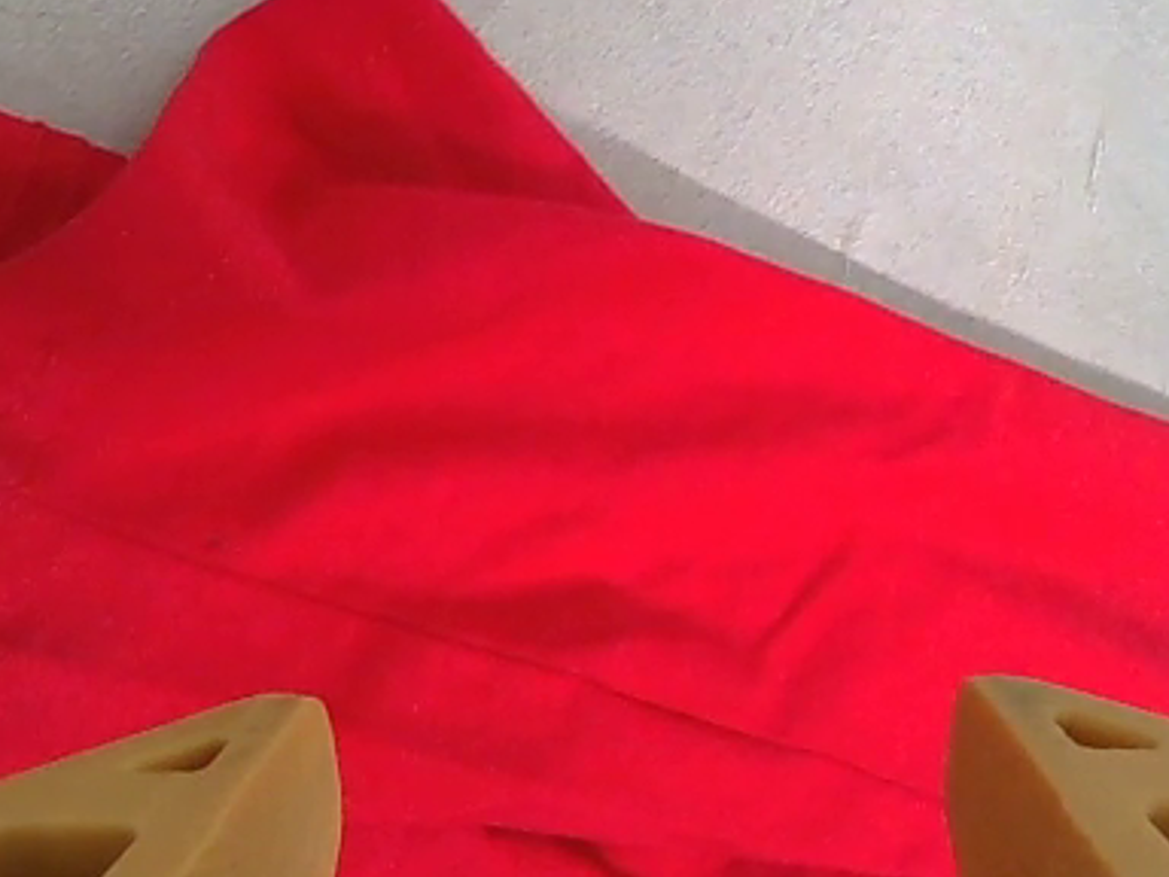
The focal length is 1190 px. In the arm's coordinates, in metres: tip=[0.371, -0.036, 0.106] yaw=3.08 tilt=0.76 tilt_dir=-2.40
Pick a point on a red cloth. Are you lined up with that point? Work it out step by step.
Red cloth: at (637, 537)
Spot straight below the gripper: (301, 581)
Gap right in the picture ≈ 0.054 m
Gap up in the picture ≈ 0.003 m
Picture right, in the arm's axes = (cos(yaw), sin(yaw)) = (cos(3.08), sin(3.08)) = (-0.998, 0.062)
Picture up, in the arm's axes = (-sin(yaw), cos(yaw)) = (-0.062, -0.998)
Move = gap right × picture right + gap up × picture up = 0.054 × (-0.998, 0.062) + 0.003 × (-0.062, -0.998) = (-0.054, 0.000) m
New position = tip + move = (0.371, -0.036) + (-0.054, 0.000) = (0.317, -0.036) m
Length of the move = √((-0.054)² + 0.000²) = 0.054 m
Lined up (within 0.02 m)? 0.054 ≥ 0.02, so no
